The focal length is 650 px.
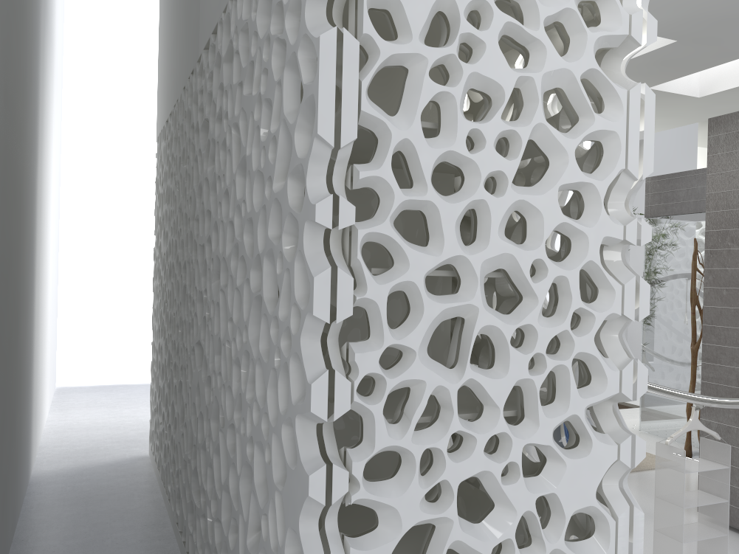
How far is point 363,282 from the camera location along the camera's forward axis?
191 cm

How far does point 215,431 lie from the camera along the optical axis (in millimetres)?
3269

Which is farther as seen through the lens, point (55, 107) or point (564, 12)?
point (55, 107)

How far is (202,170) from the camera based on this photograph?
384cm

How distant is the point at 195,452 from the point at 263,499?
1637mm

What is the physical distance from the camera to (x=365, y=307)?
195cm

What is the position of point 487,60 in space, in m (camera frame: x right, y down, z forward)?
(0.37, -0.68, 2.05)

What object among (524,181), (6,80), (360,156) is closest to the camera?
(360,156)

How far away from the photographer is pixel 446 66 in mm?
2046

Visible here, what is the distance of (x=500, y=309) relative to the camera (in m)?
2.98

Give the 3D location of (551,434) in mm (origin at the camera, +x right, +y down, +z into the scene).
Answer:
(601, 521, 2166)

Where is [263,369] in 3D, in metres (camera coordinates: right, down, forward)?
(-0.38, 0.33, 2.34)

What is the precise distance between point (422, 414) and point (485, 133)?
3.08 feet

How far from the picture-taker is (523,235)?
226cm

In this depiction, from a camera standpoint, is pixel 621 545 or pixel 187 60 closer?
pixel 621 545

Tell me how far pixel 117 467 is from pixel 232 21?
4523 millimetres

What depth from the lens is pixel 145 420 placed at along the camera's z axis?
26.1 feet

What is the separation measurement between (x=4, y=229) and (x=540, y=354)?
2968 mm

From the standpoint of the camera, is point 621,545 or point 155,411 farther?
point 155,411

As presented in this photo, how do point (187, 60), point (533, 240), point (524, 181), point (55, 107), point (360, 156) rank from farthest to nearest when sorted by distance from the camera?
point (55, 107)
point (187, 60)
point (524, 181)
point (360, 156)
point (533, 240)

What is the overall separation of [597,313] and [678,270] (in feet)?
17.3

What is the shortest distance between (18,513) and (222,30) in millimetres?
3691

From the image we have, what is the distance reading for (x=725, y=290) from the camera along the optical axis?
14.7 ft
